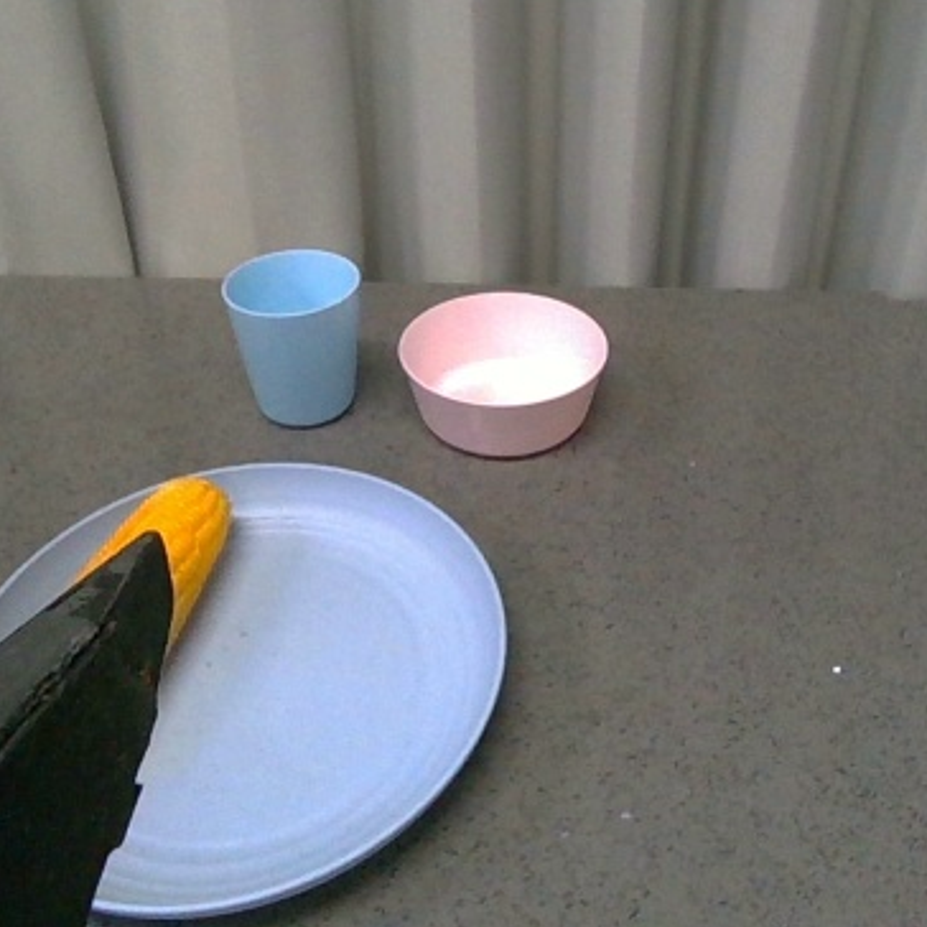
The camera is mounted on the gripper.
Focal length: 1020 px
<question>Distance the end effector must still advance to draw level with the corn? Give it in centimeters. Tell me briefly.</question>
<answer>28.7 cm.</answer>
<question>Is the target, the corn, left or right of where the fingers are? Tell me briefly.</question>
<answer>left</answer>
